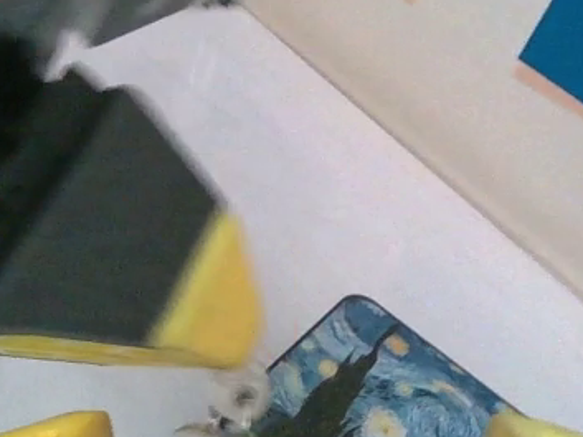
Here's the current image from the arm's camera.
camera depth of the spot at (10, 177) ... 128 millimetres.
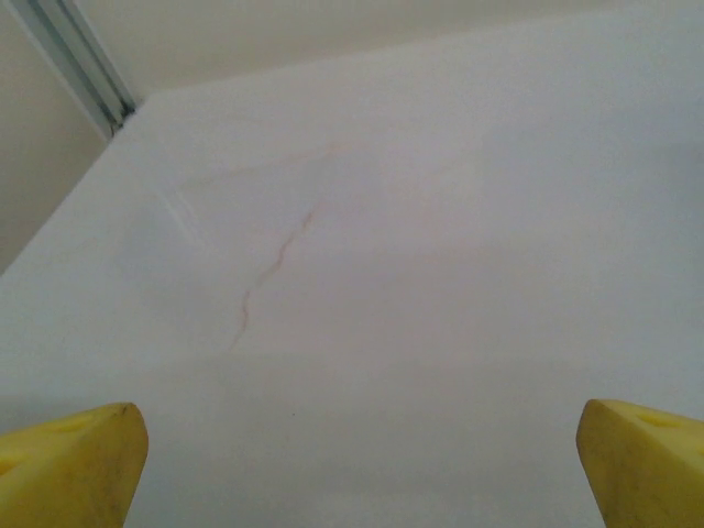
camera depth of the spot at (259, 95) ... 382 millimetres.
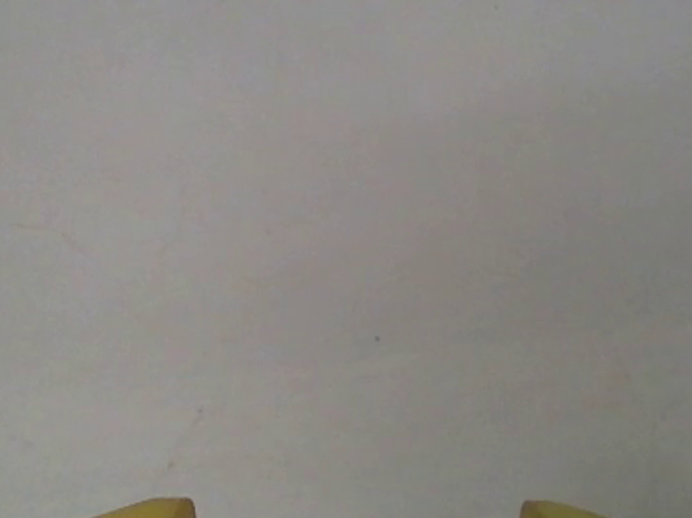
camera depth of the spot at (62, 14) ... 238 millimetres.
